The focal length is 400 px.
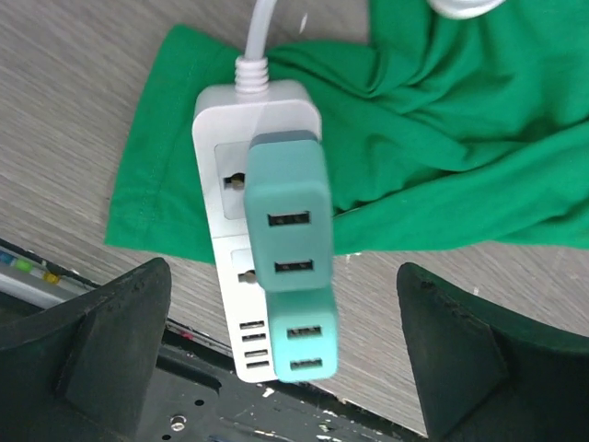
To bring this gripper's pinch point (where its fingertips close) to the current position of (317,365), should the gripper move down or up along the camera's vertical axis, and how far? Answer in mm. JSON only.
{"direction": "down", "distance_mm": 37}

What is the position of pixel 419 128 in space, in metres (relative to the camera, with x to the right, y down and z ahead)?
(0.058, -0.043, 0.186)

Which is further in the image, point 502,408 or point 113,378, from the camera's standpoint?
point 113,378

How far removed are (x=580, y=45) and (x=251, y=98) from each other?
153mm

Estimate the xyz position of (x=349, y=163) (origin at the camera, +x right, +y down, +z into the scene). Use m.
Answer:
(0.026, -0.028, 0.193)

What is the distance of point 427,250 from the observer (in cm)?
22.5

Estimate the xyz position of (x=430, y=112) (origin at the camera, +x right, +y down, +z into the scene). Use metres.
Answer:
(0.064, -0.051, 0.189)

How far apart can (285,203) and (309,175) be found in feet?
0.035

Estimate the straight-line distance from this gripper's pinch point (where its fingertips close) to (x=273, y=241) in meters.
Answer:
0.031

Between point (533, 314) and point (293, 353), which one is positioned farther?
point (533, 314)

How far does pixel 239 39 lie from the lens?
0.167 meters

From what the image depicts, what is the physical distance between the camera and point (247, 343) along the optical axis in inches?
8.20

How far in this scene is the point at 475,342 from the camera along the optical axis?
0.285ft

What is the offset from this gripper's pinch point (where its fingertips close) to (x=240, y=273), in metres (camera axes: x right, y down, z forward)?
(-0.020, 0.005, 0.033)

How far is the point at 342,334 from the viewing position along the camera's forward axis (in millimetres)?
262

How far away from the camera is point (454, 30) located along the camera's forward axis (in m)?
0.173

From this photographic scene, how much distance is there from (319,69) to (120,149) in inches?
3.79

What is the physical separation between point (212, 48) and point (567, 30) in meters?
0.157

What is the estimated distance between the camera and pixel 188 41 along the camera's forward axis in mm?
160

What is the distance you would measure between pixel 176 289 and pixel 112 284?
111mm

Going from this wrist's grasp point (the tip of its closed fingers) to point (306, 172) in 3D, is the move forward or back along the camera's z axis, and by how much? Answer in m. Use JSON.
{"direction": "back", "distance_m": 0.031}

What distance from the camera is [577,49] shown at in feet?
0.593

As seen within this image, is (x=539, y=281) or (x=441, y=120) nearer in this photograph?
(x=441, y=120)

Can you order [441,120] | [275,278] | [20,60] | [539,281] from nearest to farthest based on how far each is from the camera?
[275,278]
[20,60]
[441,120]
[539,281]

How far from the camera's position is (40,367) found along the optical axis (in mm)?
71

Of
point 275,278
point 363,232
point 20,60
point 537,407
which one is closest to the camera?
point 537,407

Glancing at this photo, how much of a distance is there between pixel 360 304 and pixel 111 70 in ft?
0.614
